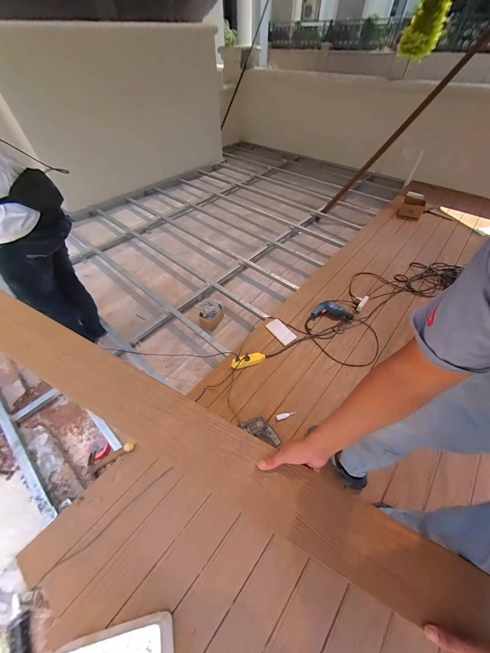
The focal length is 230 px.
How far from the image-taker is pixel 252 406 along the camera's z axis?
1244mm

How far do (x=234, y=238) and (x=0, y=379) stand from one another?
2.018 metres

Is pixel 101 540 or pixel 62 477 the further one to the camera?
pixel 62 477

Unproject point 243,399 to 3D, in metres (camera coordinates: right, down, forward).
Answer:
(-0.008, 0.393, 1.260)

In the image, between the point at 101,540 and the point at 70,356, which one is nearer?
the point at 70,356

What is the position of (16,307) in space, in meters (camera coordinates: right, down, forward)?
(-0.686, -0.058, 0.705)

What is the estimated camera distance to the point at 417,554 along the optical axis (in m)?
0.459

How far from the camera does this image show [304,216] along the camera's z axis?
250.5 centimetres

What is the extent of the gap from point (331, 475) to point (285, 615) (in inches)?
18.77

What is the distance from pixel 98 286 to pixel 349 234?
7.831ft

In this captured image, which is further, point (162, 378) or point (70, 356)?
point (162, 378)

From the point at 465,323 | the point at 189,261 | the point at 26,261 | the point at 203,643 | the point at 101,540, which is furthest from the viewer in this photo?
the point at 189,261

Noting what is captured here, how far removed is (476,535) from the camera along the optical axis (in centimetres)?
46.3

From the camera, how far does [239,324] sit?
177.4 cm

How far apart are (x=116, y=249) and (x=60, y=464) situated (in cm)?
182.6

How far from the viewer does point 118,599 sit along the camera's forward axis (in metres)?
0.799

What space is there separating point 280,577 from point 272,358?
35.74 inches

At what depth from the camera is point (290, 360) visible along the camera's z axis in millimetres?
1388

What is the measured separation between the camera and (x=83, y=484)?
110.0 cm

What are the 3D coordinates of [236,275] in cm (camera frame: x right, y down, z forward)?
(-8.1, -46.5, 211.9)

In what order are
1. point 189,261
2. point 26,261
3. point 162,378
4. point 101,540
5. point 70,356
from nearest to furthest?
point 70,356
point 101,540
point 26,261
point 162,378
point 189,261

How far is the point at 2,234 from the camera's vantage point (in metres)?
0.915

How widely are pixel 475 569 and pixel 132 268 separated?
8.171 ft
